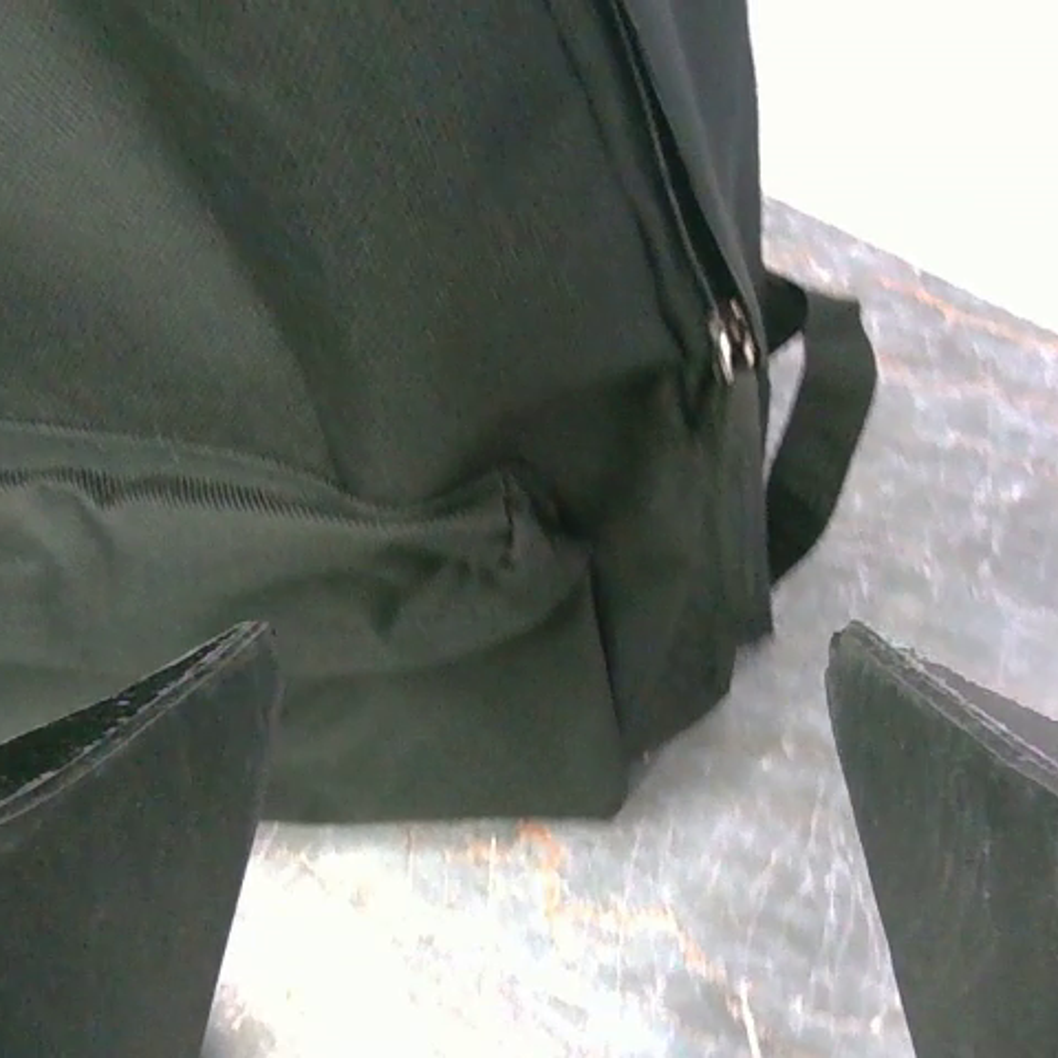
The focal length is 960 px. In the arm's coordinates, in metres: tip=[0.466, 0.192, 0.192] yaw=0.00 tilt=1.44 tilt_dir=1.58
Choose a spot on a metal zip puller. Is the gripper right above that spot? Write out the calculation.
Metal zip puller: at (724, 336)
Going straight down, the gripper lands at: (590, 881)
Gap right in the picture ≈ 0.030 m
Gap up in the picture ≈ 0.054 m
Picture right, in the arm's axes = (cos(yaw), sin(yaw)) = (cos(0.00), sin(0.00)) = (1.000, 0.000)
Picture up, in the arm's axes = (-sin(yaw), cos(yaw)) = (0.000, 1.000)
Move = gap right · picture right + gap up · picture up = 0.030 · (1.000, 0.000) + 0.054 · (0.000, 1.000) = (0.030, 0.054) m
New position = tip + move = (0.466, 0.192) + (0.030, 0.054) = (0.496, 0.246) m
Distance to move = √(0.030² + 0.054²) = 0.062 m
Lined up (within 0.02 m)? 0.062 ≥ 0.02, so no
